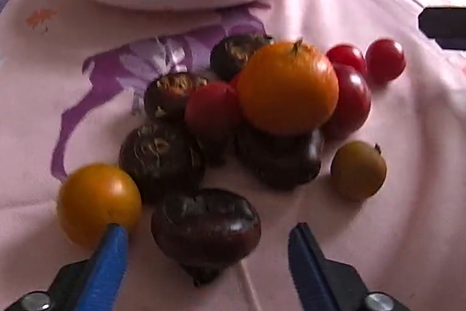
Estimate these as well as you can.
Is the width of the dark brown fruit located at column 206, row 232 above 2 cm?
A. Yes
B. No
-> A. Yes
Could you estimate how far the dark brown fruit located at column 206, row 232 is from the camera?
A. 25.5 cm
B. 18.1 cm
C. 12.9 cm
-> C. 12.9 cm
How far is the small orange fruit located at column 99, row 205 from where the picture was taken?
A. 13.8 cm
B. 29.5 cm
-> A. 13.8 cm
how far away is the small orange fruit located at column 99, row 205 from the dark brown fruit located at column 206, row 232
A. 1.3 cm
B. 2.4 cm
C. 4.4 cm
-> C. 4.4 cm
